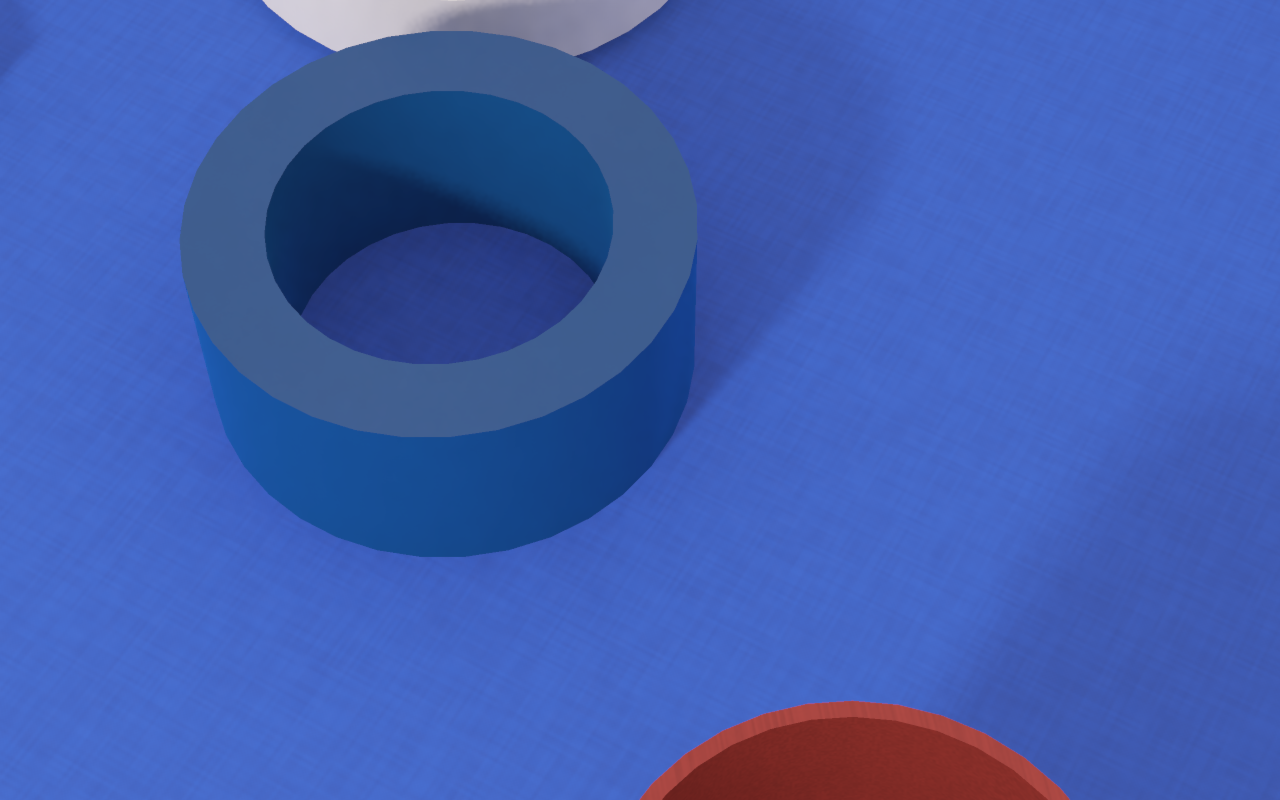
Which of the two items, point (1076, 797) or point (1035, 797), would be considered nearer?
point (1035, 797)

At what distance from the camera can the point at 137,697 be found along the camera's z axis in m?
0.525

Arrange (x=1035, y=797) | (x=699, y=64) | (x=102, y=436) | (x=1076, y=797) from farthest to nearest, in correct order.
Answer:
(x=699, y=64) > (x=102, y=436) > (x=1076, y=797) > (x=1035, y=797)

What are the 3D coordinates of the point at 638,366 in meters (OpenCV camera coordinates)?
(0.000, -0.007, 0.519)

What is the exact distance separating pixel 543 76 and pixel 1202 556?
182 millimetres

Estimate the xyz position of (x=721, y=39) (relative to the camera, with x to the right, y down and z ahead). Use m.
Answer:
(0.021, -0.092, 0.631)

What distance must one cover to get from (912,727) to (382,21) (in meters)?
0.270

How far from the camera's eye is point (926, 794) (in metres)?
0.421

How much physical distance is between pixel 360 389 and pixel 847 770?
146 millimetres

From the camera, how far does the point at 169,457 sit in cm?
55.9

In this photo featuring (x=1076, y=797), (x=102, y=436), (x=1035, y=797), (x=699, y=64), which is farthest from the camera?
(x=699, y=64)

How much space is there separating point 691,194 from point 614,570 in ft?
0.277

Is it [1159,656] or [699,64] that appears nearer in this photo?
[1159,656]

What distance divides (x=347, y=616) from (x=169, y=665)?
1.55 inches

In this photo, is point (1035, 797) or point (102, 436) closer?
point (1035, 797)

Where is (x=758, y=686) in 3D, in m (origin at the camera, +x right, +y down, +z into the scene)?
(0.025, 0.061, 0.525)

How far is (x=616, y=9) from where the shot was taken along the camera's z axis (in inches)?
24.31

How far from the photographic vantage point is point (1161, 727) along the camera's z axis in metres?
0.520

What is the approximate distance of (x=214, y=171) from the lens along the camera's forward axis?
54.4 centimetres

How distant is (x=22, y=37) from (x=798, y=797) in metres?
0.322

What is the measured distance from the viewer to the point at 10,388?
0.570 meters

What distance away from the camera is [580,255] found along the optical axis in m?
0.585

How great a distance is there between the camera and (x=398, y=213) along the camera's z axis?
589 mm
